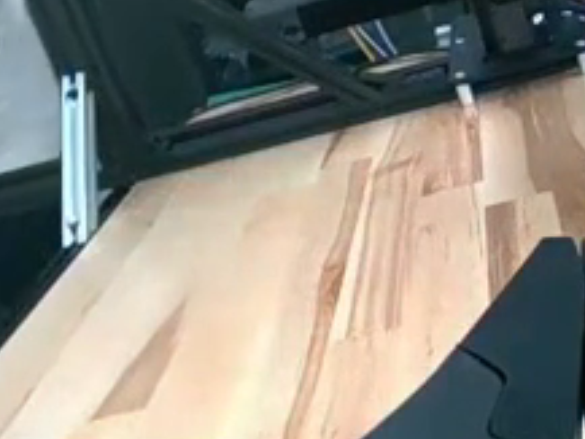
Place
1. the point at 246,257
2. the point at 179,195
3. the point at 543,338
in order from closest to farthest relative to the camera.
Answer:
1. the point at 543,338
2. the point at 246,257
3. the point at 179,195

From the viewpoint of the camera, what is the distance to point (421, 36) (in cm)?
91.5

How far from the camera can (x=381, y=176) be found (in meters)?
0.65

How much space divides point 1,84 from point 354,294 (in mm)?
547

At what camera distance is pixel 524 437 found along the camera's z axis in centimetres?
6.0

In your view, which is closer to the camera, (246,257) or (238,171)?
(246,257)

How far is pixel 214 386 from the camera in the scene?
18.67 inches

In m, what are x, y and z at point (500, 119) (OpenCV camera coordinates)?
(0.160, -0.076, 0.662)

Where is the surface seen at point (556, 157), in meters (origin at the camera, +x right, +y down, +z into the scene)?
(0.176, -0.040, 0.569)

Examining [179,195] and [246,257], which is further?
[179,195]

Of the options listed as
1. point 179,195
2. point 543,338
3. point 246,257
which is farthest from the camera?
point 179,195

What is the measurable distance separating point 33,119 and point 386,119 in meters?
0.37

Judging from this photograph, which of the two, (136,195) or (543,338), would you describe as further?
(136,195)

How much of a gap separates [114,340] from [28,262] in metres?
0.36

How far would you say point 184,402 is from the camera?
0.47m

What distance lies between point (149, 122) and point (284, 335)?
1.275 feet

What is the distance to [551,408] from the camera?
0.06 metres

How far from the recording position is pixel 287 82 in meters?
0.88

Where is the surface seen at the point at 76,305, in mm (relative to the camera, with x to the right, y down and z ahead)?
(-134, 54, 630)

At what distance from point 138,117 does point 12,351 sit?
10.96 inches

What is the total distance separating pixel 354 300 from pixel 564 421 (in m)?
0.44

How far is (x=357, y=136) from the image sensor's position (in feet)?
2.43

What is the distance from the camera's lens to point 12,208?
0.88 metres
